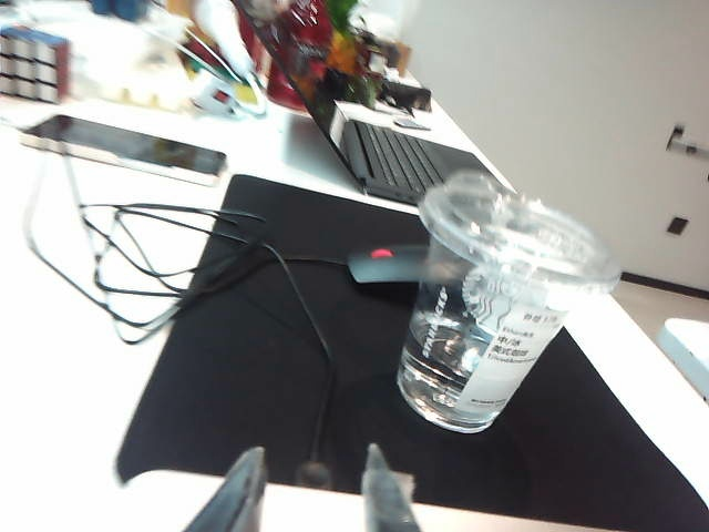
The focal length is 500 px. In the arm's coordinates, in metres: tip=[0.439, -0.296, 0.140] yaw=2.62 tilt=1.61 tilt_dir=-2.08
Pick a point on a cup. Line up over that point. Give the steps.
Cup: at (493, 323)
Going straight down, the gripper lands: below the picture
Error right in the picture ≈ 0.072 m
Error up in the picture ≈ 0.119 m
Picture right, in the arm's axes = (cos(yaw), sin(yaw)) = (cos(2.62), sin(2.62)) = (-0.867, 0.498)
Picture up, in the arm's axes = (-sin(yaw), cos(yaw)) = (-0.498, -0.867)
Move = error right · picture right + error up · picture up = 0.072 · (-0.867, 0.498) + 0.119 · (-0.498, -0.867) = (-0.122, -0.067) m
Goal = tip + move = (0.439, -0.296) + (-0.122, -0.067) = (0.317, -0.363) m
Distance to move = √((-0.122)² + (-0.067)²) = 0.139 m
Lined up already (within 0.02 m)? 0.139 ≥ 0.02, so no
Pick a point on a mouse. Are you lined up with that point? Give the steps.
Mouse: at (382, 264)
Going straight down, the gripper lands: below the picture
Error right in the picture ≈ 0.036 m
Error up in the picture ≈ 0.259 m
Picture right, in the arm's axes = (cos(yaw), sin(yaw)) = (cos(2.62), sin(2.62)) = (-0.867, 0.498)
Picture up, in the arm's axes = (-sin(yaw), cos(yaw)) = (-0.498, -0.867)
Move = error right · picture right + error up · picture up = 0.036 · (-0.867, 0.498) + 0.259 · (-0.498, -0.867) = (-0.160, -0.207) m
Goal = tip + move = (0.439, -0.296) + (-0.160, -0.207) = (0.279, -0.503) m
Distance to move = √((-0.160)² + (-0.207)²) = 0.262 m
Lined up (within 0.02 m)? 0.262 ≥ 0.02, so no
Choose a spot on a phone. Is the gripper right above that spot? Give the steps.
Phone: at (123, 146)
Going straight down, the gripper lands: below the picture
Error right in the picture ≈ -0.200 m
Error up in the picture ≈ 0.382 m
Picture right, in the arm's axes = (cos(yaw), sin(yaw)) = (cos(2.62), sin(2.62)) = (-0.867, 0.498)
Picture up, in the arm's axes = (-sin(yaw), cos(yaw)) = (-0.498, -0.867)
Move = error right · picture right + error up · picture up = -0.200 · (-0.867, 0.498) + 0.382 · (-0.498, -0.867) = (-0.017, -0.431) m
Goal = tip + move = (0.439, -0.296) + (-0.017, -0.431) = (0.422, -0.727) m
Distance to move = √((-0.017)² + (-0.431)²) = 0.431 m
Lined up (within 0.02 m)? 0.431 ≥ 0.02, so no
